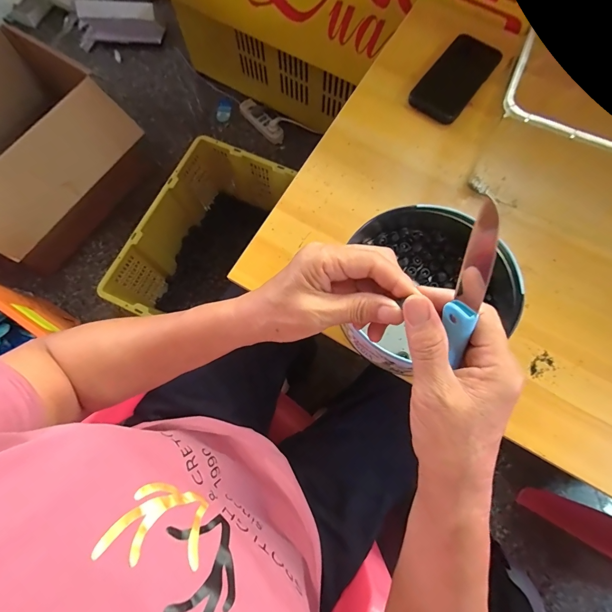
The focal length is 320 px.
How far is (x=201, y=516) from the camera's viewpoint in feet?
0.688

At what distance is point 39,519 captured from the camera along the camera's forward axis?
0.156 metres

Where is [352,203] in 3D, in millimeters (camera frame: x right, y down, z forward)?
(66, -145, 458)

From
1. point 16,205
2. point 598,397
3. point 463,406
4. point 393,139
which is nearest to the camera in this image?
point 463,406

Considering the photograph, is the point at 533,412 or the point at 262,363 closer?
the point at 533,412

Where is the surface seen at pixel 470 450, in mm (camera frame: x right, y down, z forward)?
(98, 86, 192)

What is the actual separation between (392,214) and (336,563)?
18.06 inches

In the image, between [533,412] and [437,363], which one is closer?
[437,363]

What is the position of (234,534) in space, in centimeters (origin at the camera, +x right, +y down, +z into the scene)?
(-5.0, 15.8, 22.3)

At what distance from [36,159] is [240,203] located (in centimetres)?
46.5

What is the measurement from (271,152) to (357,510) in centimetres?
106.4

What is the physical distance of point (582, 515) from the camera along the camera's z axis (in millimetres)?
694

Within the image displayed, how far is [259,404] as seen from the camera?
500 millimetres

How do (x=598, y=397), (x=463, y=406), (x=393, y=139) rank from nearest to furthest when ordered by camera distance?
(x=463, y=406) < (x=598, y=397) < (x=393, y=139)

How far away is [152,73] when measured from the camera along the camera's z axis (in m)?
1.172

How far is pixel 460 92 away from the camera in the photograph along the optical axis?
1.612 ft

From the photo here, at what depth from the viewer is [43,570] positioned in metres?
0.145

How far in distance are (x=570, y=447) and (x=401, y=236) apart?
1.028 feet

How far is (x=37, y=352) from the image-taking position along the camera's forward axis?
0.288 meters

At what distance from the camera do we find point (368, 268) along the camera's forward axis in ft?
0.721

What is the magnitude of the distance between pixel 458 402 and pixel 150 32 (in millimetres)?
1568

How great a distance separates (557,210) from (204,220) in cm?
81.9
